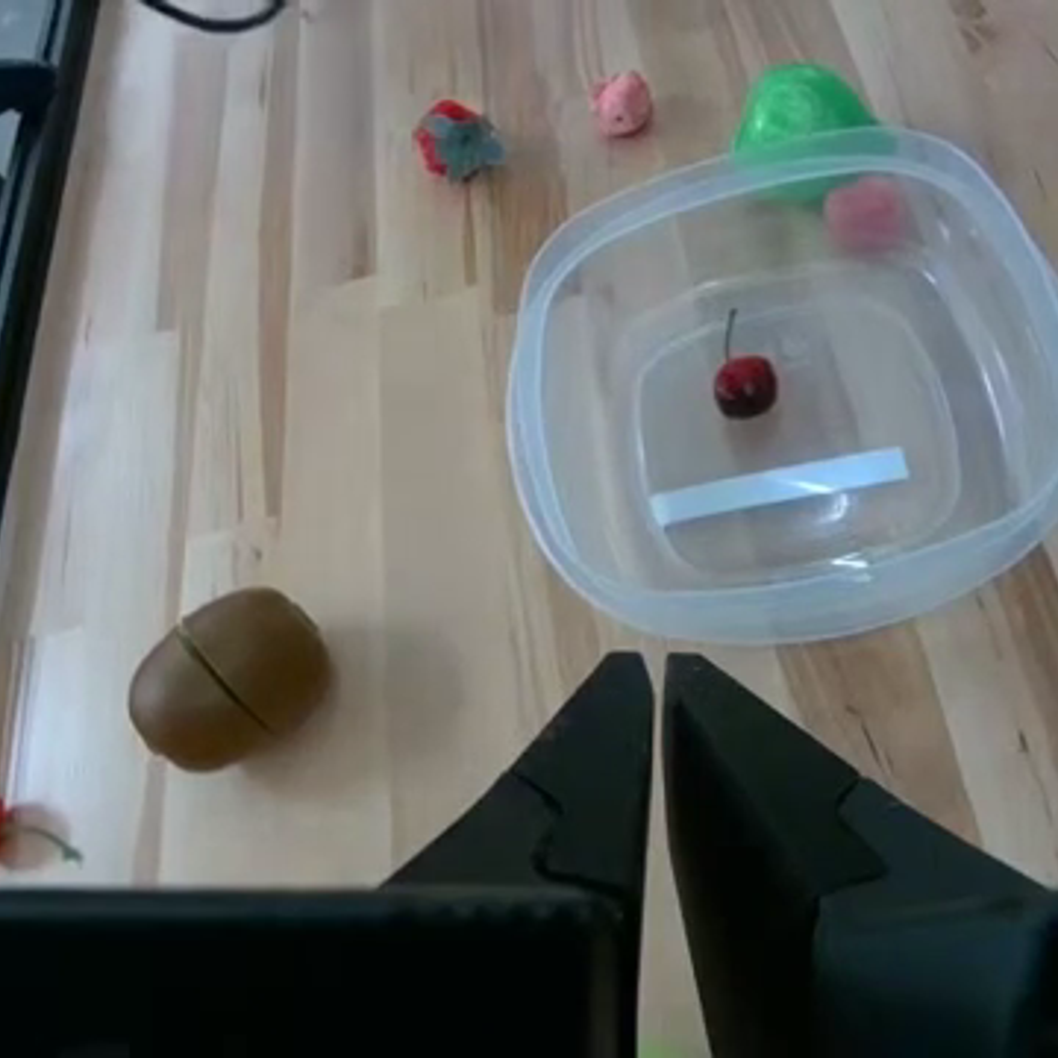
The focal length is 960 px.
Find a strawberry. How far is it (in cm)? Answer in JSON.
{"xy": [454, 136], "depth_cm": 42.2}
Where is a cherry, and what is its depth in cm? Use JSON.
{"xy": [742, 380], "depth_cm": 33.7}
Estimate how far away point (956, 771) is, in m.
0.278
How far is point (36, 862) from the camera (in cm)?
34.2
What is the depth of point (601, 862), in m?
0.060
